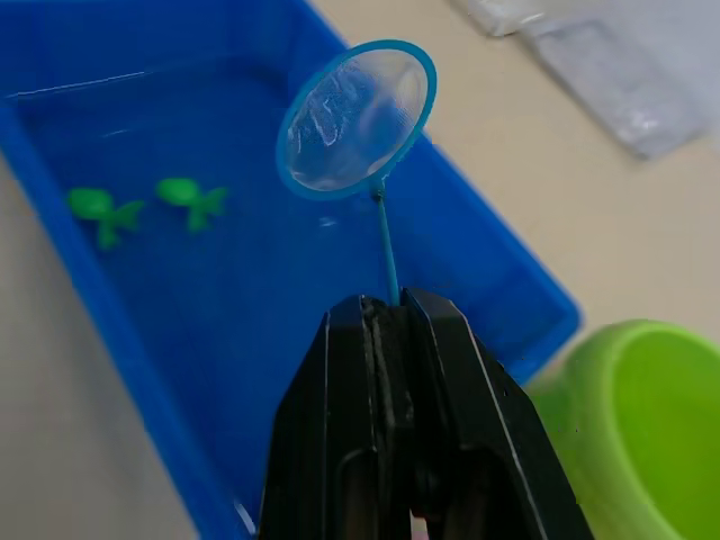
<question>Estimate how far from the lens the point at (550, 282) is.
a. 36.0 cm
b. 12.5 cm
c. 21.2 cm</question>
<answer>c. 21.2 cm</answer>
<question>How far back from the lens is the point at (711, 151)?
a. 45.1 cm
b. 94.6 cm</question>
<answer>a. 45.1 cm</answer>
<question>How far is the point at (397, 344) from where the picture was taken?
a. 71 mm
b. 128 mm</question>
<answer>a. 71 mm</answer>
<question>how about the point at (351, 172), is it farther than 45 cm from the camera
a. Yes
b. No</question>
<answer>b. No</answer>
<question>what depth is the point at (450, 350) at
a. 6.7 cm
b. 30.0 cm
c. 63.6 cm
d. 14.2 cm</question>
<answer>a. 6.7 cm</answer>
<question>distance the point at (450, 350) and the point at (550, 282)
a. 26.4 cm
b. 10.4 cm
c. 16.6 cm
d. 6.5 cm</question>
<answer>c. 16.6 cm</answer>
